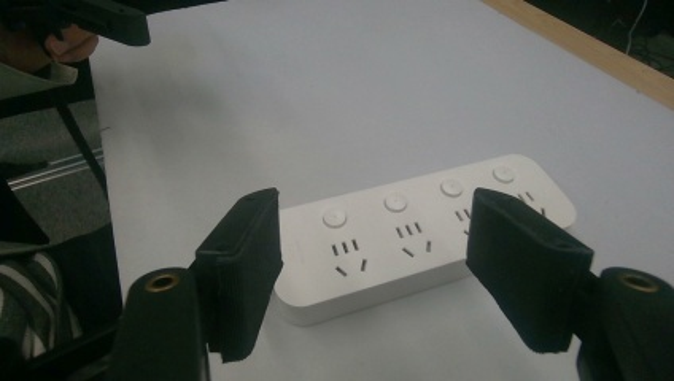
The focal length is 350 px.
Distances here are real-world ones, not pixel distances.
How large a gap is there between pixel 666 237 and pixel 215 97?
40.4cm

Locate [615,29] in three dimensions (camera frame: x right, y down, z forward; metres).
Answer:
(1.408, -0.812, 1.729)

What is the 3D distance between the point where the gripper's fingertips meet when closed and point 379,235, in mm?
109

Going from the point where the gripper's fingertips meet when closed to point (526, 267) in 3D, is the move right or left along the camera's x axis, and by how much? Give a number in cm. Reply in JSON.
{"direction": "right", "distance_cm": 3.4}

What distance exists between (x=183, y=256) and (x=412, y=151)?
8.04 inches

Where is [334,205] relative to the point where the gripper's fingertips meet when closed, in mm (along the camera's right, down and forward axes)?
(-10, 4, 119)

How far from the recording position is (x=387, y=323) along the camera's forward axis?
0.215m

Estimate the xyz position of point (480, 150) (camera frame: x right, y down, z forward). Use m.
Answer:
(0.131, -0.036, 0.312)

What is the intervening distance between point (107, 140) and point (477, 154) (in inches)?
13.11

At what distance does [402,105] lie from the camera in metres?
0.350

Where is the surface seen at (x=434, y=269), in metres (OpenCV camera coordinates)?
(0.059, 0.047, 0.206)

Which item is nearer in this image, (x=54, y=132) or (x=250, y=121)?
(x=250, y=121)

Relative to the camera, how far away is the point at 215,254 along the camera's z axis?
0.068m

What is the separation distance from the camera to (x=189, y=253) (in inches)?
9.55

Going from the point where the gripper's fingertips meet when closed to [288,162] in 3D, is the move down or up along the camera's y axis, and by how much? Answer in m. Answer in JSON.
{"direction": "up", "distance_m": 0.030}

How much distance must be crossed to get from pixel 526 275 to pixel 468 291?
16.6 centimetres

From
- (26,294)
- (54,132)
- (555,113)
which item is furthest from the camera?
(54,132)

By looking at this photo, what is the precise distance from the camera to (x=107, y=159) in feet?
0.968

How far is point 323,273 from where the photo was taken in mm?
201

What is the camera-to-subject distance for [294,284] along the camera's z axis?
197 millimetres

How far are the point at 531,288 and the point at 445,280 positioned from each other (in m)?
0.157

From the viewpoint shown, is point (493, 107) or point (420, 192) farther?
point (493, 107)

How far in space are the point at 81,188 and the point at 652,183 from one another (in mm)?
1415

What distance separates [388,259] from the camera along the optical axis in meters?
0.207

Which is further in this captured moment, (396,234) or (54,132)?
(54,132)

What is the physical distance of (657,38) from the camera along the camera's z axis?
177.7 centimetres

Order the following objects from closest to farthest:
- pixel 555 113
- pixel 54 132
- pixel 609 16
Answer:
pixel 555 113
pixel 54 132
pixel 609 16
